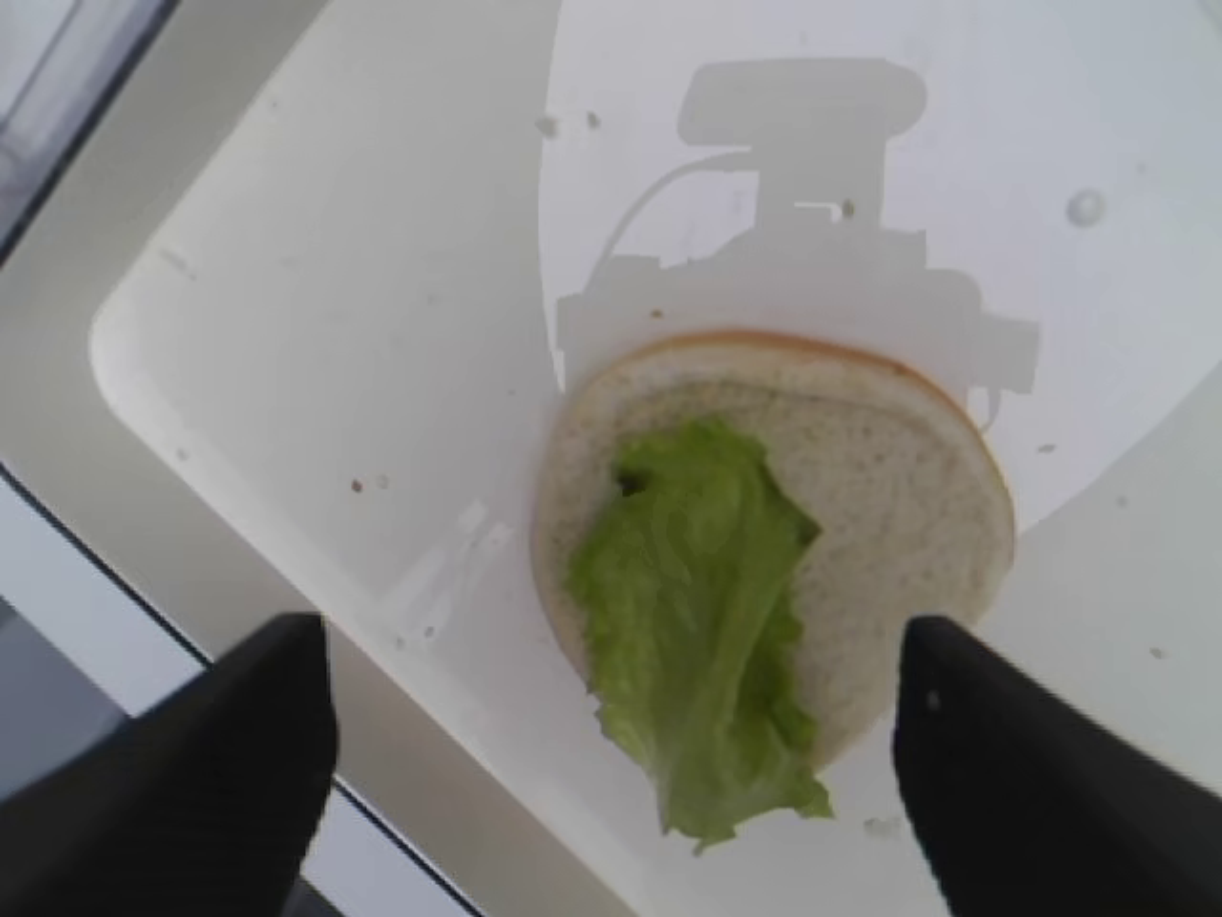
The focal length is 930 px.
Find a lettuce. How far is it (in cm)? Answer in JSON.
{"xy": [680, 574], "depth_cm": 16.6}
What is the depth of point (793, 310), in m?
0.172
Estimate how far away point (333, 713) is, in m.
0.121
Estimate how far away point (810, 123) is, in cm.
16.1
